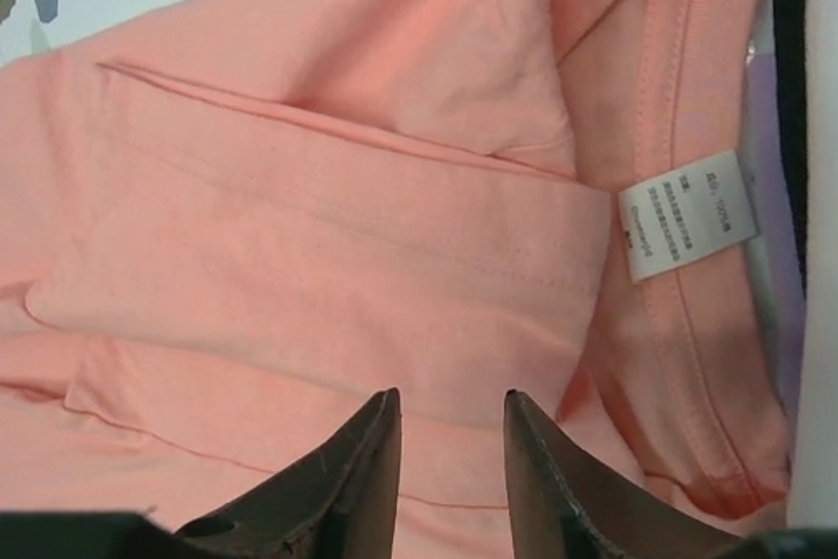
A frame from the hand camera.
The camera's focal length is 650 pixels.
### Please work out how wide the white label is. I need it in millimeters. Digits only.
33

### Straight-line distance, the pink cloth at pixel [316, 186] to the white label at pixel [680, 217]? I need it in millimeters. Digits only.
106

